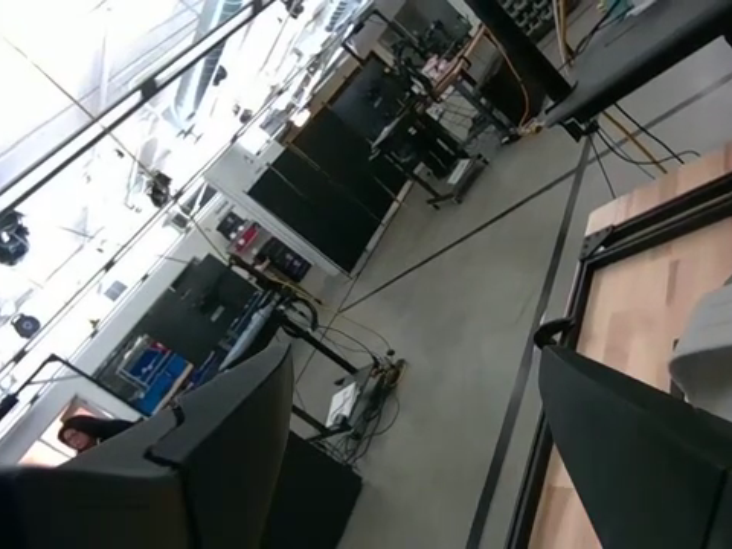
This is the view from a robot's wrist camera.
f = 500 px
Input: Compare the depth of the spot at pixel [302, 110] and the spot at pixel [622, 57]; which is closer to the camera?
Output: the spot at pixel [622, 57]
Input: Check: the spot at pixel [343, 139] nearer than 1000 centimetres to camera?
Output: yes
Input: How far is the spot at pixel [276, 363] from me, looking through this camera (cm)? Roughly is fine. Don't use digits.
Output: nine centimetres
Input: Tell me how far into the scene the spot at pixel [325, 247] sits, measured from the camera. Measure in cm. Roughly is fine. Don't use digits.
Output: five hundred seventy-four centimetres
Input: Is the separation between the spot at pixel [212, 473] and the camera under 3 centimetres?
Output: no
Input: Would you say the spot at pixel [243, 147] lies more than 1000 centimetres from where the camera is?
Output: no
